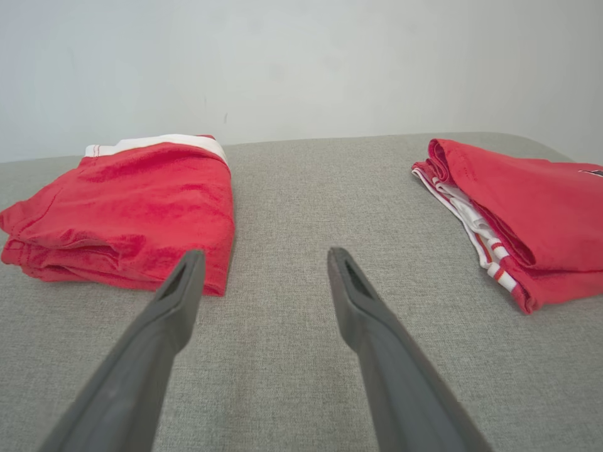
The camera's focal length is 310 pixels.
Between the point at x=156, y=48 and the point at x=31, y=222, the lens is nearest to the point at x=31, y=222.
The vector from the point at x=67, y=80 to the point at x=267, y=210 has a length of 57.9 centimetres.
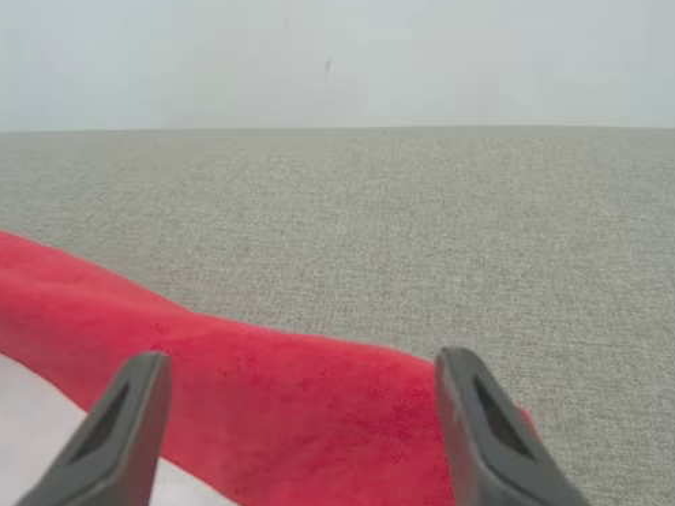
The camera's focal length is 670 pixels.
Between the point at x=64, y=382 and the point at x=629, y=120, the lens is nearest to the point at x=64, y=382.
The vector from the point at x=460, y=330 to the point at x=629, y=120 has a length of 43.9 centimetres.
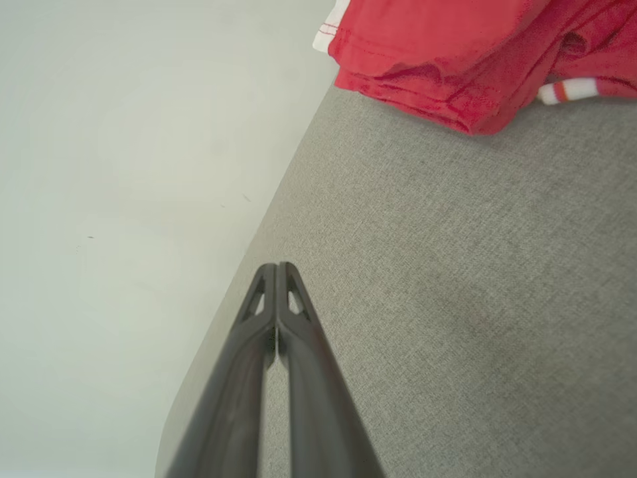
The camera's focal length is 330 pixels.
Between the point at x=612, y=267 and the point at x=373, y=143, the lens is nearest to the point at x=612, y=267.
The vector from the point at x=623, y=180 to the point at x=600, y=305 has a length of 4.9 centimetres.
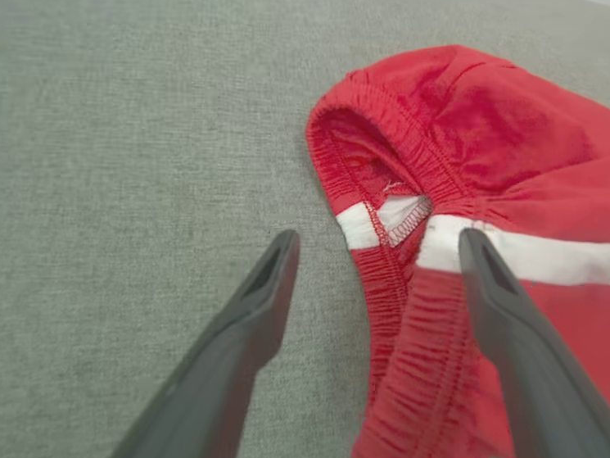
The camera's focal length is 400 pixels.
Between the point at x=573, y=319 and the point at x=394, y=228, the lens is nearest to the point at x=573, y=319.
The vector from the point at x=507, y=23 to the point at x=573, y=319 has a length of 28.7 centimetres.
